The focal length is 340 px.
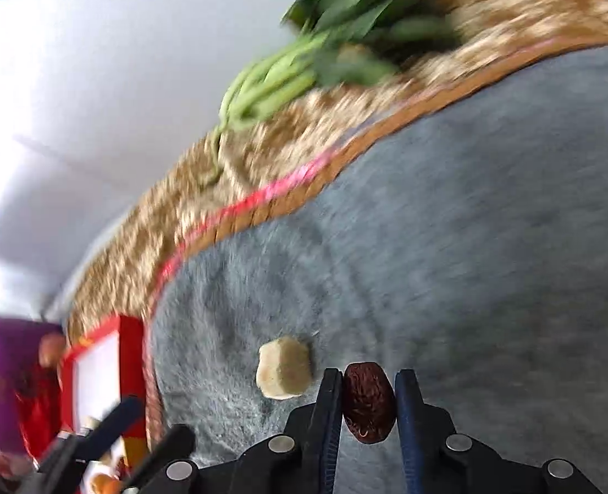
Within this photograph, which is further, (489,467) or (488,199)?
(488,199)

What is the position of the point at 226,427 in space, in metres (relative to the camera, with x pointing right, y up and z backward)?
(-0.054, -0.112, -0.191)

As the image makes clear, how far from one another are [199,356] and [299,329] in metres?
0.089

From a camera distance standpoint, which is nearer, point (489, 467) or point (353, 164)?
point (489, 467)

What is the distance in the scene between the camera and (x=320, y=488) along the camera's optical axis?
0.201 feet

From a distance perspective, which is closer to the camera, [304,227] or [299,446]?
[299,446]

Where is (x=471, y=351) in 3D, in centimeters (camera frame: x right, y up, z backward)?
(6.2, -3.9, -11.2)

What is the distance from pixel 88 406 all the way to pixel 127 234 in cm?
23.3

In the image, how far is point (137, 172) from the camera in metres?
0.366

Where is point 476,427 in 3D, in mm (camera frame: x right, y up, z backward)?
(62, -66, -100)

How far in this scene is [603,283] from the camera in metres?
0.083

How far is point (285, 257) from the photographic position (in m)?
0.182

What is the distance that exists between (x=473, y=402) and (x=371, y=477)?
5.8 centimetres

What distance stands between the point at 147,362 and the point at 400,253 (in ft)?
0.738

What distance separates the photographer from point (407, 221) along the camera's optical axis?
13.5 cm

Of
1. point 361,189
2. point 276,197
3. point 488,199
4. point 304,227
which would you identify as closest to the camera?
point 488,199

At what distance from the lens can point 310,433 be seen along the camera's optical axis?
8.0 cm

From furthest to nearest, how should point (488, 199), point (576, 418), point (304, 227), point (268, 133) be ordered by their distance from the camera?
point (268, 133) → point (304, 227) → point (488, 199) → point (576, 418)

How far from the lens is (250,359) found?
186 mm

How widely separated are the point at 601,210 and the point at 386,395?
0.344 feet

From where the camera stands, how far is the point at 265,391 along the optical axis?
6.09 inches

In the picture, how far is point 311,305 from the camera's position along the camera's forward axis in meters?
0.168
